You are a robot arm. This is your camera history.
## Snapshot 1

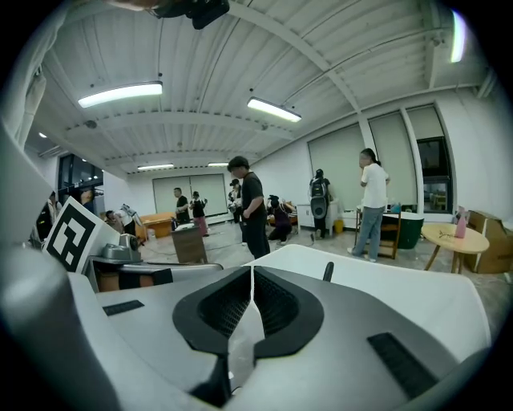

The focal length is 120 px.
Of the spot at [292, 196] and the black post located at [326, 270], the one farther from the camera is the spot at [292, 196].
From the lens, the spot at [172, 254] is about 2.44 meters away.
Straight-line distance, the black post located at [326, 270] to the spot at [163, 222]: 5.25 meters.
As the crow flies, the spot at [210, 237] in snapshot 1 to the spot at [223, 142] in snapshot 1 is 2.89 meters.
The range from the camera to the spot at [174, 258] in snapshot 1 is 2.22 meters.
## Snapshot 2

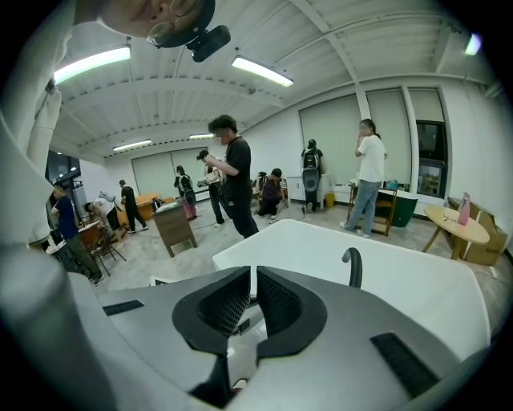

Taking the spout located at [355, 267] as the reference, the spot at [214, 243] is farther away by 1.70 meters.
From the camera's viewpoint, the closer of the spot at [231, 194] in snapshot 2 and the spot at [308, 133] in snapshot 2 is the spot at [231, 194] in snapshot 2.
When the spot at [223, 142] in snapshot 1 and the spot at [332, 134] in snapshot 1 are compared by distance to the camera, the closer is the spot at [332, 134] in snapshot 1.
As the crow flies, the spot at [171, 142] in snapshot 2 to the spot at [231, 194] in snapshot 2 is 4.87 meters.
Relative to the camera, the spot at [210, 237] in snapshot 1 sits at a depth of 3.50 meters.
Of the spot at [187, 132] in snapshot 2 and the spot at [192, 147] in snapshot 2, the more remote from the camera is the spot at [192, 147] in snapshot 2.
